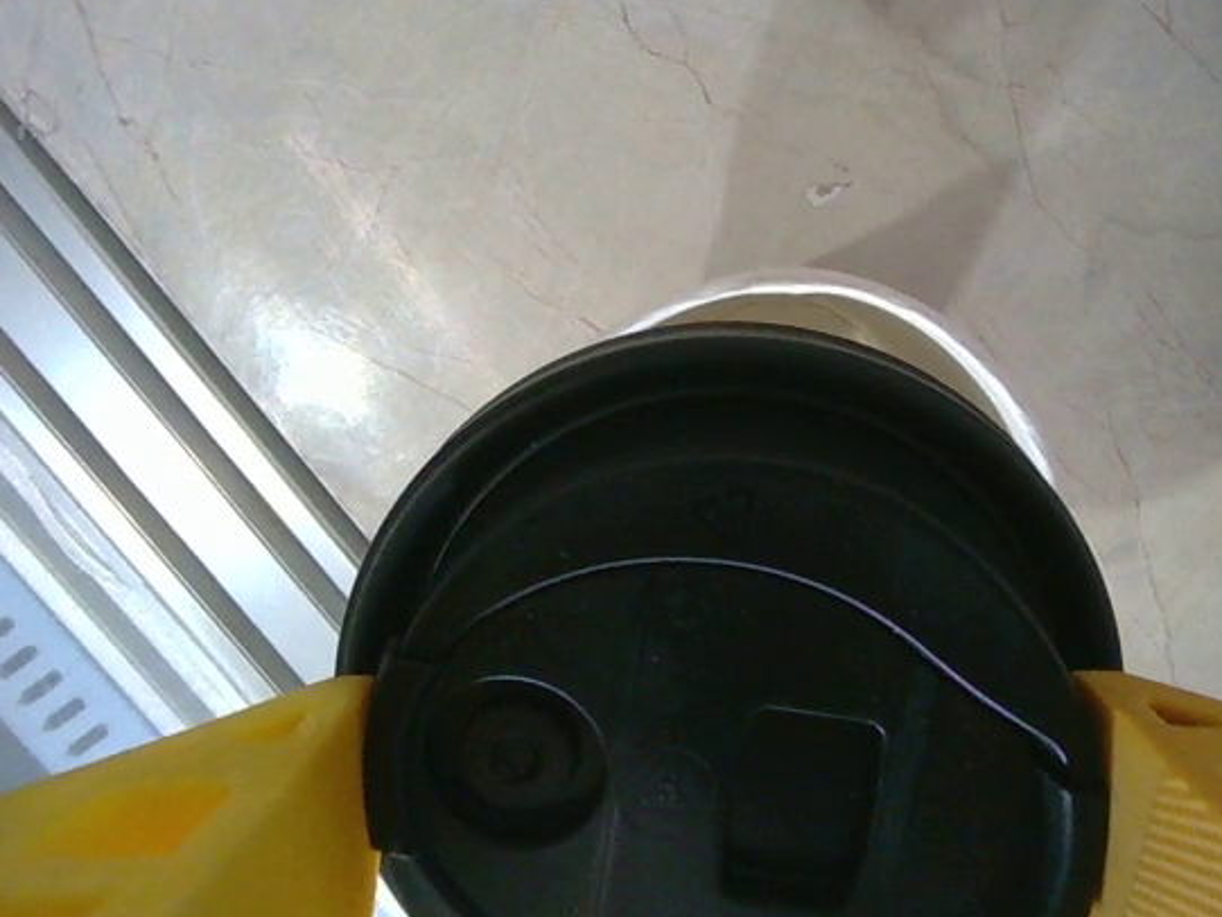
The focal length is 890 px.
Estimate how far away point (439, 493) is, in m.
0.096
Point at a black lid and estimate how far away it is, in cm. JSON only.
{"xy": [726, 624], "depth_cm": 8.4}
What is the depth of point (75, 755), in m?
0.282
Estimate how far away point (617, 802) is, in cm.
8.8
